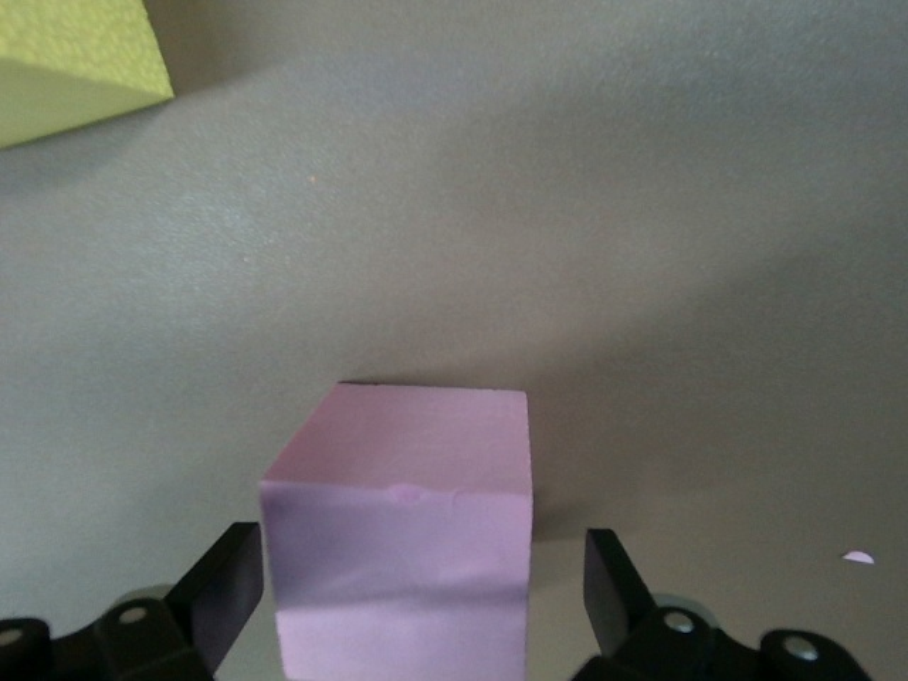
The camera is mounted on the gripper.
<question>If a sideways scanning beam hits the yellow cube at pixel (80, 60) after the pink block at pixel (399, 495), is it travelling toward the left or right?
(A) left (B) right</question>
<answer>A</answer>
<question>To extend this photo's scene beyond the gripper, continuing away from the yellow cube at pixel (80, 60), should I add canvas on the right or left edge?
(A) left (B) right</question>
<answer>B</answer>
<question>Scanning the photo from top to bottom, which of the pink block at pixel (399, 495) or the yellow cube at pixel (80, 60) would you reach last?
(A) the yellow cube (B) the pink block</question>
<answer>B</answer>
